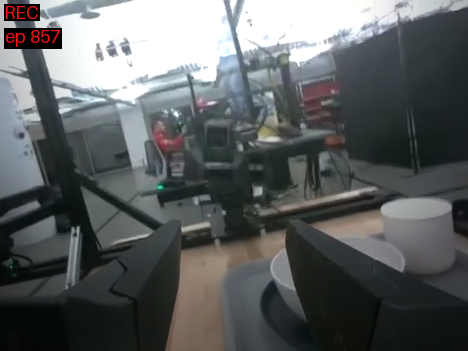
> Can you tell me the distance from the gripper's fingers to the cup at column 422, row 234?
428 mm.
